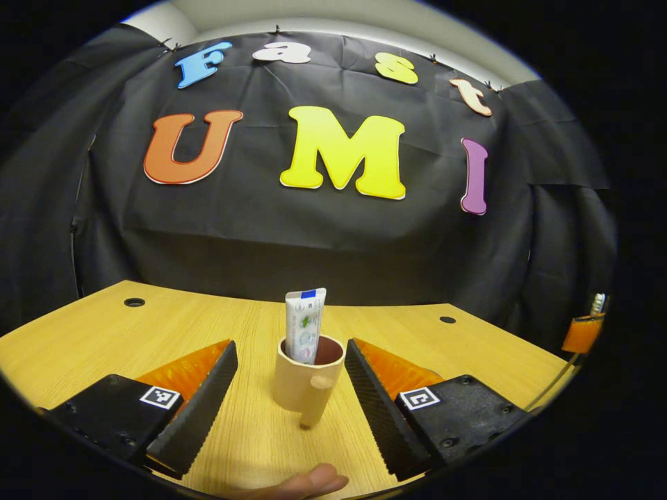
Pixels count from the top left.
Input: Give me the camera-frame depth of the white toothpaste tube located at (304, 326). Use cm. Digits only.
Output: 18.3
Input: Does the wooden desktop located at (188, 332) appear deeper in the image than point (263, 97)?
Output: no
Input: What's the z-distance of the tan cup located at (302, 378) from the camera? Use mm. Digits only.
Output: 173
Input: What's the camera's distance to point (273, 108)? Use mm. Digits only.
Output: 486
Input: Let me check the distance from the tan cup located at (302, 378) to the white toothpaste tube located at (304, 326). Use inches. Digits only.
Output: 2.4
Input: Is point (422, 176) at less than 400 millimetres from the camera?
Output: no
